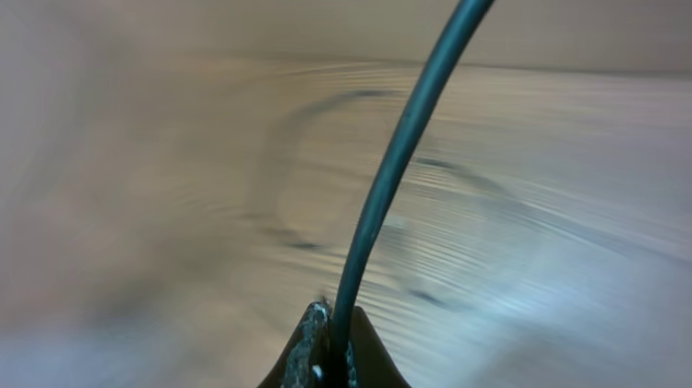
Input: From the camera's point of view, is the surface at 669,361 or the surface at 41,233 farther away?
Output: the surface at 41,233
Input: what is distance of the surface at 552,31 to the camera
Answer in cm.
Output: 33.8 cm
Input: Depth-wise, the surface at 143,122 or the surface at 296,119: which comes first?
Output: the surface at 296,119
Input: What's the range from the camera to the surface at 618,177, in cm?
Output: 31.9 cm
